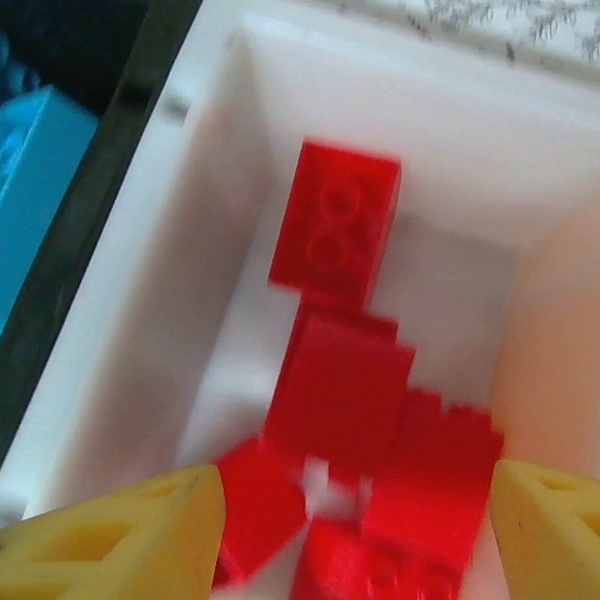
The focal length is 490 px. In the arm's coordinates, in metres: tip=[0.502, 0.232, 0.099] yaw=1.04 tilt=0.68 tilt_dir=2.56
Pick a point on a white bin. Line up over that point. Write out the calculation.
White bin: at (449, 163)
Going straight down, the gripper lands at: (352, 470)
Offset right in the image ~ 0.030 m
Offset up in the image ~ 0.086 m
Image right, in the arm's axes = (cos(yaw), sin(yaw)) = (cos(1.04), sin(1.04)) = (0.506, 0.862)
Image up, in the arm's axes = (-sin(yaw), cos(yaw)) = (-0.862, 0.506)
Move = offset right * image right + offset up * image up = 0.030 * (0.506, 0.862) + 0.086 * (-0.862, 0.506) = (-0.059, 0.069) m
New position = tip + move = (0.502, 0.232) + (-0.059, 0.069) = (0.443, 0.301) m
Length of the move = sqrt((-0.059)**2 + 0.069**2) = 0.091 m
Lined up already (within 0.02 m)? 0.091 >= 0.02, so no
